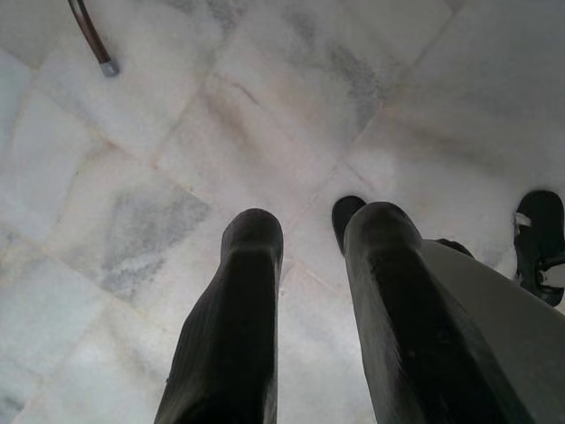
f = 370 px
Tell me the distance between the camera and point (x=230, y=85).
62 centimetres
How much distance separates the camera from point (x=423, y=211)?
60 centimetres
Give an estimate of the distance between point (x=433, y=33) and point (x=371, y=208).
61 centimetres
What's the camera depth reading for point (x=132, y=154)?
65 centimetres
